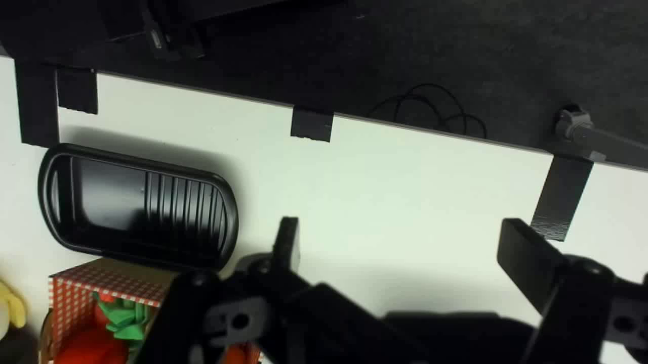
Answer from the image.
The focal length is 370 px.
The estimated depth of the surface at <27, 114> from the camera is 47 cm.
The vector from the surface at <529, 175> to the surface at <119, 213> has a length of 54 cm.
Seen from the camera, the surface at <598, 139> lies at a depth of 105 cm.
The distance between the camera and the surface at <388, 66> comes out to 117 cm.
The range from the camera to the surface at <529, 175> is 47 cm.
Between the surface at <190, 116> and the surface at <86, 273>, the distance is 23 cm.
Looking through the camera, the surface at <86, 273> is about 46 cm away.
From the look of it, the surface at <119, 213> is 51 cm from the camera.
